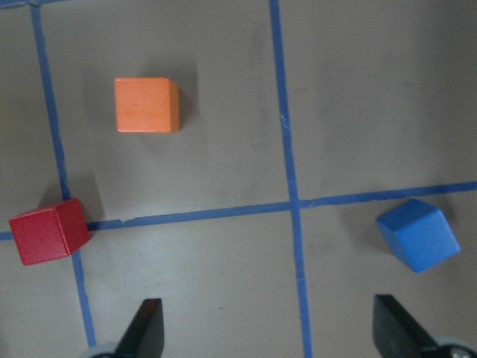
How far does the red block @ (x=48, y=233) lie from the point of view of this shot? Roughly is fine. 33 centimeters
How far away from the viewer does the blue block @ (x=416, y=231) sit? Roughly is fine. 33 centimeters
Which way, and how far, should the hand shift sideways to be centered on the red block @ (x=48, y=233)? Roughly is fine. 20 centimeters to the left
